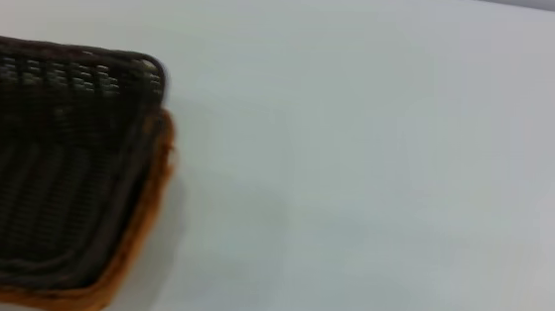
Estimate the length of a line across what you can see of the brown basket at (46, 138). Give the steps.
Physical span: about 21.4 cm
Edge pixels: (14, 301), (53, 44)
Span in the image = sqrt((53 - 14)^2 + (301 - 44)^2) = 260 px
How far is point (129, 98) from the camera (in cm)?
51.7
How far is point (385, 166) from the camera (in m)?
0.590
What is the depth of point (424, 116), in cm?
62.3
